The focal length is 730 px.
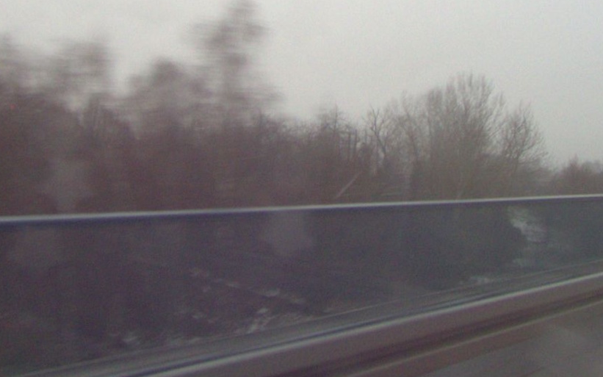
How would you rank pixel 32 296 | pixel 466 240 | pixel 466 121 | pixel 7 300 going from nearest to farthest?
pixel 466 240 < pixel 32 296 < pixel 7 300 < pixel 466 121

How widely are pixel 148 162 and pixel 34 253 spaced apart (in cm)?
803

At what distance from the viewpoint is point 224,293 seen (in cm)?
2509

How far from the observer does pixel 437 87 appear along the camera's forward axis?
73191 millimetres

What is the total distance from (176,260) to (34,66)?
430 inches

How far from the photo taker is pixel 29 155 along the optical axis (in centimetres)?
2925

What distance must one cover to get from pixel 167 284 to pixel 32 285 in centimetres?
582

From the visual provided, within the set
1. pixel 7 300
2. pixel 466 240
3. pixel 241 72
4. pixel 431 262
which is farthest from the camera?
pixel 7 300

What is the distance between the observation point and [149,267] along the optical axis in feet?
84.4

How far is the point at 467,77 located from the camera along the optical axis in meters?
72.2

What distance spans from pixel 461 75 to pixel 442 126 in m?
7.31

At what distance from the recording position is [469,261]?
6653mm

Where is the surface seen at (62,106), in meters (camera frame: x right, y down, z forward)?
(-9.80, -3.21, 28.87)

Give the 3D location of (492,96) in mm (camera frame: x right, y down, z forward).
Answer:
(17708, -8366, 71714)

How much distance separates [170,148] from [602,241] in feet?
54.6

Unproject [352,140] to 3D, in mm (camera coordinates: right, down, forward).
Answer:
(1763, -1669, 26729)

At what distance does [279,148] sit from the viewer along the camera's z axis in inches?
958

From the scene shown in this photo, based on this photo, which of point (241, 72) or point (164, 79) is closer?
point (241, 72)

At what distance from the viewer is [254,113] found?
2337 centimetres

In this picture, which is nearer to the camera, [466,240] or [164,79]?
[466,240]

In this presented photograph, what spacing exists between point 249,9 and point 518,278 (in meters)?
18.9

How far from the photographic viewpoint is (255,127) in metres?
25.2

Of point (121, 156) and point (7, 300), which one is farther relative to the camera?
point (7, 300)
